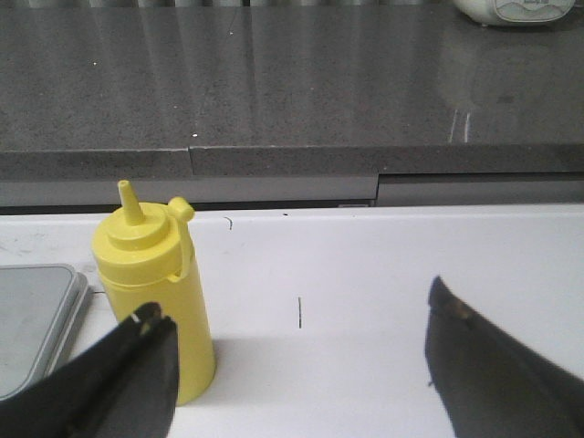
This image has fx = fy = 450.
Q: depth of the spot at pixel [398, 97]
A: 61.2 centimetres
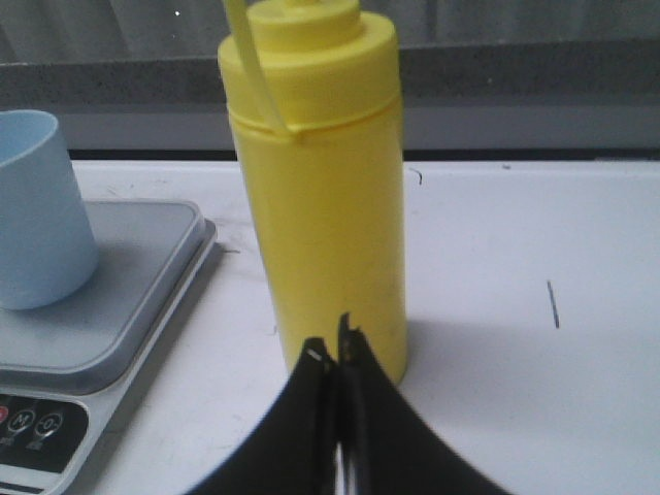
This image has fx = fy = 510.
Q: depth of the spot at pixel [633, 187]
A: 37.0 centimetres
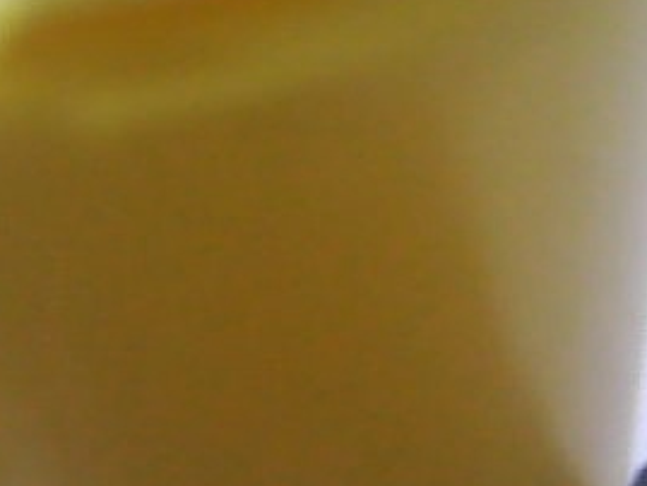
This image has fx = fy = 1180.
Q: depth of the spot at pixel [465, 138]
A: 20.4 centimetres
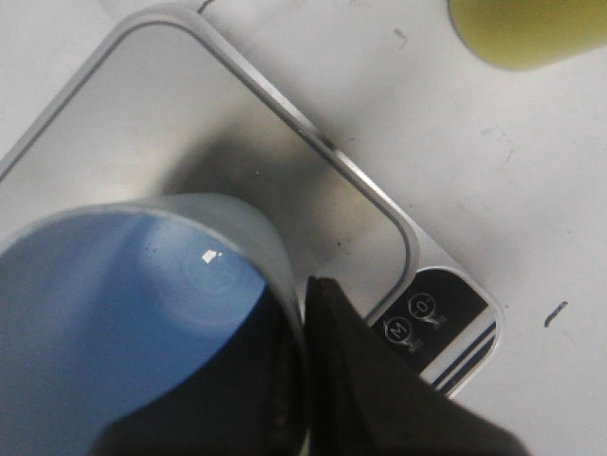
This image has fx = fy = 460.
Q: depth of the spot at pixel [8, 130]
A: 20.4 centimetres
